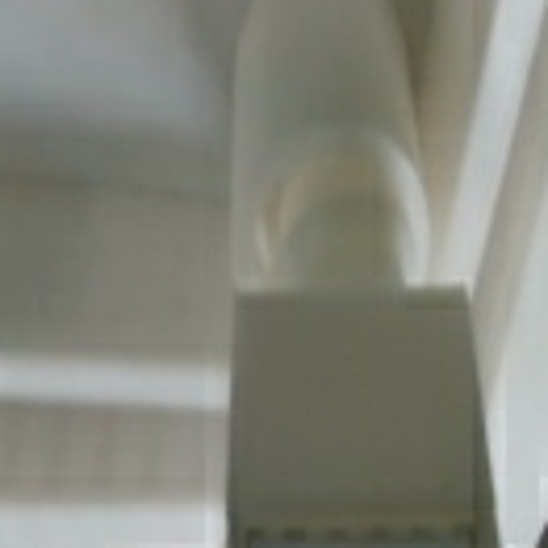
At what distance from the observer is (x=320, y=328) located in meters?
0.08

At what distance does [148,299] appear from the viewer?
5.17 inches

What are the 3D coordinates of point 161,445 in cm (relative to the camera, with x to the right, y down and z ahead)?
(-2.5, 2.1, 14.8)

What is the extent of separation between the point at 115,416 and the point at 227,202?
0.124ft

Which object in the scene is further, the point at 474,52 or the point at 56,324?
the point at 56,324

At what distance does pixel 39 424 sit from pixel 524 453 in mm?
105

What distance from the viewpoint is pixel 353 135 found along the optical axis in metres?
0.09

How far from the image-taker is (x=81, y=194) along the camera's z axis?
0.14m

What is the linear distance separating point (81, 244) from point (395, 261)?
0.08m

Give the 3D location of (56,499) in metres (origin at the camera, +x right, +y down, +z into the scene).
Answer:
(-0.046, 0.027, 0.144)

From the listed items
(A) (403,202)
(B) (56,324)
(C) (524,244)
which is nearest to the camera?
(A) (403,202)

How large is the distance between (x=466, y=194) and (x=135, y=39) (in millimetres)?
62

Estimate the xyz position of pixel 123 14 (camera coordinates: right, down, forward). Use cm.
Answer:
(-2.7, -2.7, 12.2)

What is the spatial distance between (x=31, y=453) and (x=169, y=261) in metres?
0.04

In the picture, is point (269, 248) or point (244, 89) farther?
point (244, 89)

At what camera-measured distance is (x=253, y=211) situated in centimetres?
9.0

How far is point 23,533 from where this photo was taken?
0.483 feet

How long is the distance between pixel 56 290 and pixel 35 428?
26mm

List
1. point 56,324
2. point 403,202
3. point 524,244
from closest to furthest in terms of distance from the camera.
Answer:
point 403,202
point 524,244
point 56,324

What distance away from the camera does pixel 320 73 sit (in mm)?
98

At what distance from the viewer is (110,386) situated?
127mm

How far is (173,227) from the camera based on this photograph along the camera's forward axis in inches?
5.43

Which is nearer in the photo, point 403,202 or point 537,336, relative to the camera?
point 403,202
